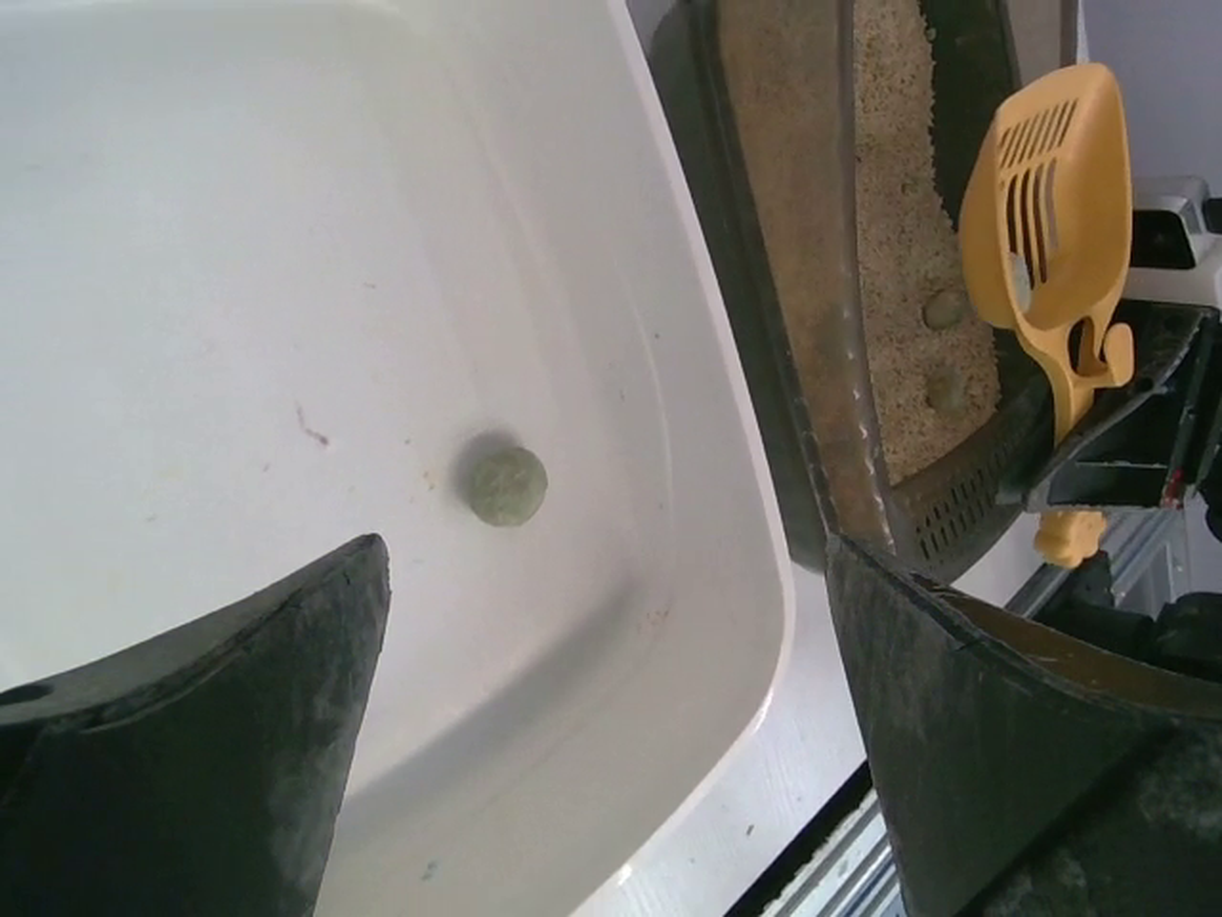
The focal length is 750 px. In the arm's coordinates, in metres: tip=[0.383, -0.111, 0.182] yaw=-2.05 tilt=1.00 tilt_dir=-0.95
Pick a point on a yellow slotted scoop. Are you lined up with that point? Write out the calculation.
Yellow slotted scoop: at (1045, 218)
Where the gripper would land, going straight down: (362, 498)
Gap right in the image ~ 0.274 m
Gap up in the image ~ 0.121 m
Image right, in the arm's axes = (cos(yaw), sin(yaw)) = (cos(-2.05), sin(-2.05)) = (-0.461, -0.887)
Image up, in the arm's axes = (-sin(yaw), cos(yaw)) = (0.887, -0.461)
Move = gap right * image right + gap up * image up = 0.274 * (-0.461, -0.887) + 0.121 * (0.887, -0.461) = (-0.019, -0.299) m
New position = tip + move = (0.383, -0.111) + (-0.019, -0.299) = (0.364, -0.410) m
Distance to move = sqrt((-0.019)**2 + (-0.299)**2) = 0.300 m
Lined up (within 0.02 m)? 0.300 >= 0.02, so no
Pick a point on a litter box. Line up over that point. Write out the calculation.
Litter box: at (944, 514)
Where the gripper would land, going straight down: (362, 498)
Gap right in the image ~ 0.296 m
Gap up in the image ~ -0.022 m
Image right, in the arm's axes = (cos(yaw), sin(yaw)) = (cos(-2.05), sin(-2.05)) = (-0.461, -0.887)
Image up, in the arm's axes = (-sin(yaw), cos(yaw)) = (0.887, -0.461)
Move = gap right * image right + gap up * image up = 0.296 * (-0.461, -0.887) + (-0.022) * (0.887, -0.461) = (-0.156, -0.252) m
New position = tip + move = (0.383, -0.111) + (-0.156, -0.252) = (0.227, -0.363) m
Distance to move = sqrt((-0.156)**2 + (-0.252)**2) = 0.296 m
Lined up to begin with (within 0.02 m)? 0.296 >= 0.02, so no
